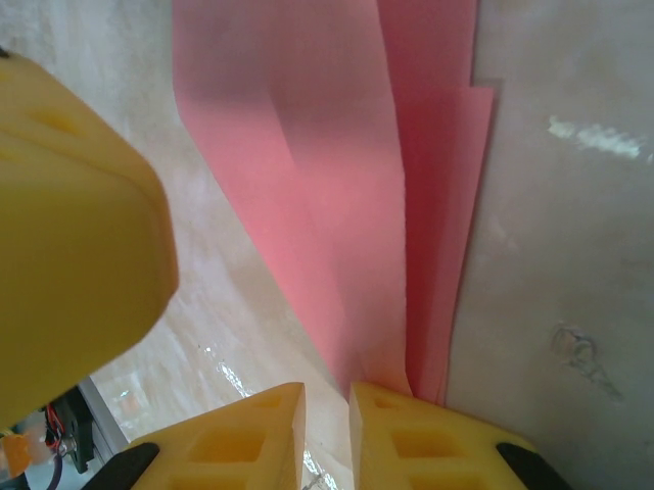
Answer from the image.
For pixel (203, 68) versus pixel (427, 209), the deeper object is pixel (203, 68).
The depth of pixel (348, 215) exceeds that of pixel (451, 35) by 2cm.
In this image, the depth of pixel (423, 303) is roughly 8cm.
The z-distance from the camera to pixel (331, 175) is 8cm.
